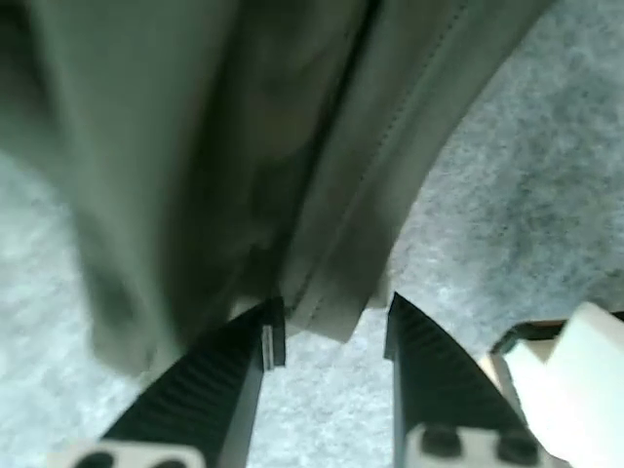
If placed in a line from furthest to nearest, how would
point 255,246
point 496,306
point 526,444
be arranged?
point 496,306
point 255,246
point 526,444

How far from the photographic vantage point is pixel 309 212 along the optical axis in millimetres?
127

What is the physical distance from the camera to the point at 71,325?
0.136 meters

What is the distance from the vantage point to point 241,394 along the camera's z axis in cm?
9.4

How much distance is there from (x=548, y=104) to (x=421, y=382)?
9.1 centimetres

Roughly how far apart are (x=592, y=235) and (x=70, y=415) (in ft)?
0.600

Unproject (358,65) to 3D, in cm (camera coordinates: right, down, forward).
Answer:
(1.2, -4.4, 11.4)

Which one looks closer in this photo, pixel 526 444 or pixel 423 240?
pixel 526 444

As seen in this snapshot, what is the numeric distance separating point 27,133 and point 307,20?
0.075 metres

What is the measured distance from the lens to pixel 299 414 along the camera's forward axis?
163 millimetres

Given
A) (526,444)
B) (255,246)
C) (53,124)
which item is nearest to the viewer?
(526,444)

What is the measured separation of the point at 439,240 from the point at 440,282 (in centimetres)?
1.5

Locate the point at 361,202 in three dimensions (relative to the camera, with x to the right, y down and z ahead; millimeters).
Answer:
(15, -9, 126)

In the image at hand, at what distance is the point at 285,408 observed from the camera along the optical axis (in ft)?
0.528

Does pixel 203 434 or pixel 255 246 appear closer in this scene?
pixel 203 434

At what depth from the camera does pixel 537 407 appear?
0.173 metres

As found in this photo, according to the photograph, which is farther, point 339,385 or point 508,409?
point 339,385

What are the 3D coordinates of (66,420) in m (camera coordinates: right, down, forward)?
(-0.083, 0.063, 0.150)

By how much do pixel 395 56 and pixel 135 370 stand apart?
125mm

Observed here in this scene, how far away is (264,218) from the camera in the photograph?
0.130 metres

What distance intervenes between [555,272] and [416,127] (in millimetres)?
72

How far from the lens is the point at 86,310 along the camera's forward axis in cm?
13.5

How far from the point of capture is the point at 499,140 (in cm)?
13.2
